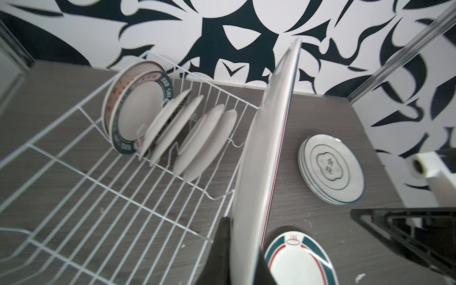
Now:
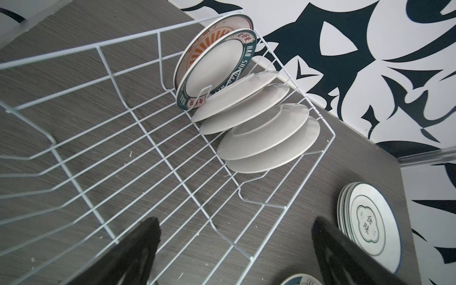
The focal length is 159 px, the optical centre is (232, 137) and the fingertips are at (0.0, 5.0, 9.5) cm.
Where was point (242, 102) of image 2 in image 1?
[170, 124]
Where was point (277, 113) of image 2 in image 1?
[203, 118]
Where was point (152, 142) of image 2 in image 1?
[114, 192]
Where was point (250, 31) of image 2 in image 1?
[151, 72]
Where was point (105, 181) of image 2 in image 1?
[86, 242]
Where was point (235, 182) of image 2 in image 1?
[199, 188]
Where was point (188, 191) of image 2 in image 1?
[160, 216]
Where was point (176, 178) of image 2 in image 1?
[146, 210]
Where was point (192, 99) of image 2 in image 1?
[136, 141]
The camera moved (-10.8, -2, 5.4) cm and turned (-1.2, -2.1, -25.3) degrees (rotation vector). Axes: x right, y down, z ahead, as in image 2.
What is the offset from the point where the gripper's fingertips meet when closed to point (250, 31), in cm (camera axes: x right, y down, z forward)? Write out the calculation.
In image 1: (151, 72)
Lens distortion: small
Corrected for the turn = (151, 72) rotated by (1.2, 2.1, 25.3) degrees = (193, 42)
Shift in x = 193 - 250 = -57 px
Pixels from centre = 193 - 232 = -39 px
Depth = (focal length * move right - pixels from centre * move ahead) / shift = (159 * (-10.8) - (-39) * 5.4) / (-57) = (-1717.2 - (-210.6)) / (-57) = -1506.6 / (-57) = 26.4 cm
Right of the camera: about 2.9 cm
Down from the camera: about -16.4 cm
From the fingertips = (right, down, depth) - fingertips = (2.9, -16.4, 26.4) - (0.0, 5.0, 9.5) = (2.9, -21.4, 16.9) cm
Between the fingers? no
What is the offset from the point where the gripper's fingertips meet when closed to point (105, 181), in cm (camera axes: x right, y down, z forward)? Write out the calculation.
In image 1: (86, 242)
Lens distortion: small, but non-square pixels can throw off triangulation
Depth: about 25.4 cm
Right of the camera: about -20.3 cm
Down from the camera: about 6.6 cm
From the fingertips = (right, down, depth) - fingertips = (-20.3, 6.6, 25.4) - (0.0, 5.0, 9.5) = (-20.3, 1.6, 15.9) cm
Between the fingers? no
